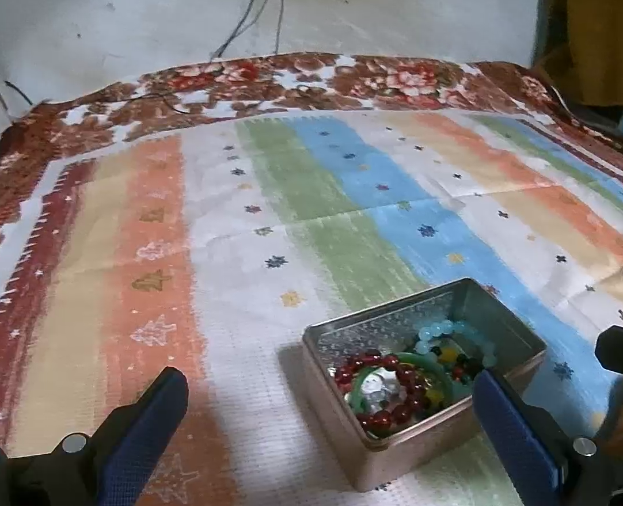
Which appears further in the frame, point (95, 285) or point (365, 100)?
point (365, 100)

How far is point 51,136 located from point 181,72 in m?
0.448

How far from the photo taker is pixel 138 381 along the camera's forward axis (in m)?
0.244

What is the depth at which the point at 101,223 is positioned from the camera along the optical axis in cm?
43.0

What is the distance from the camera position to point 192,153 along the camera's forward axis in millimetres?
599

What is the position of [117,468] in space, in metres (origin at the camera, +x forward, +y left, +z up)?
(0.060, 0.045, -0.047)

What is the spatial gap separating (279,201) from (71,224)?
312 mm

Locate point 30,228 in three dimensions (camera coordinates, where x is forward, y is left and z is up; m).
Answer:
(0.425, 0.440, 0.045)

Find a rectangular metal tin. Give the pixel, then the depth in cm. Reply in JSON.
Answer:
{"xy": [404, 440], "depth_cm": 15.2}

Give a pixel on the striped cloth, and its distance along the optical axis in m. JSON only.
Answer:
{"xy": [335, 215], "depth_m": 0.446}

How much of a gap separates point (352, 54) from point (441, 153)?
0.670 meters

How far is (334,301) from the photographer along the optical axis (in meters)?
0.327

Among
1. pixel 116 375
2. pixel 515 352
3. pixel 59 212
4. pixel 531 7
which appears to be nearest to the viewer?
pixel 515 352

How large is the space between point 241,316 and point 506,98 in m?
1.225

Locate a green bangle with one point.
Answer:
(357, 391)

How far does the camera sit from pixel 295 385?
0.832ft

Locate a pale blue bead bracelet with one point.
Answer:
(445, 327)

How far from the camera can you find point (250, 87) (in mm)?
918

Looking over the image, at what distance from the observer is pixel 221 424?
0.220m

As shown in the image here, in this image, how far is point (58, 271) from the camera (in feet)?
1.151

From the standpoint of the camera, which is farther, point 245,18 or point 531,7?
point 531,7
